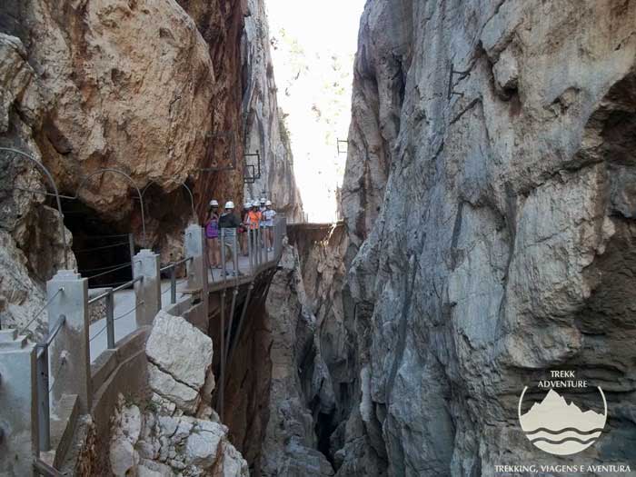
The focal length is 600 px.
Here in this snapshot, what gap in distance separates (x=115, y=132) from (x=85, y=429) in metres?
7.07

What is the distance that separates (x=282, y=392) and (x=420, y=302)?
1352 cm

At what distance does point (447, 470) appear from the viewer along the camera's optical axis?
8.53m

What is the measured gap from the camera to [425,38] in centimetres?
1122

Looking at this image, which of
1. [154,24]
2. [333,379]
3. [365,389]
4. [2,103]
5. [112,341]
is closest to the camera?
[112,341]

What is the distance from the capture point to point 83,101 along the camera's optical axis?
9641mm

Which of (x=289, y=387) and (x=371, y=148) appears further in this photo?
(x=289, y=387)

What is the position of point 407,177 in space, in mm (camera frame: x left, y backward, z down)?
(-1784, -12000, -1214)

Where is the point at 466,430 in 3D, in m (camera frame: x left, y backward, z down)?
(-1.86, -7.55, 2.40)

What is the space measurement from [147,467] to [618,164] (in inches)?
202

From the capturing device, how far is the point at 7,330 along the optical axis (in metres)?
3.38

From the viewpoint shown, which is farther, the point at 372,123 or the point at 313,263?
the point at 313,263

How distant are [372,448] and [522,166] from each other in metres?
9.35

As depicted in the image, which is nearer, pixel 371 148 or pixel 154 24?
pixel 154 24

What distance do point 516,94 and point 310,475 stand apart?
573 inches

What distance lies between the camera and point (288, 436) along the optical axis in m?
20.6

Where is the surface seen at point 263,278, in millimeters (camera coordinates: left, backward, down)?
(1362, -14914, 991)

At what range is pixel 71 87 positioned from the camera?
366 inches

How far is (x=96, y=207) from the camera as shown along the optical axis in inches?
414

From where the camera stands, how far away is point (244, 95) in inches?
1008

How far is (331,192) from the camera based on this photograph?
48.0 meters

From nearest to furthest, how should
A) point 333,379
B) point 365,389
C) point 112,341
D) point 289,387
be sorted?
point 112,341 → point 365,389 → point 289,387 → point 333,379

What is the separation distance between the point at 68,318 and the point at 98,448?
1115 millimetres
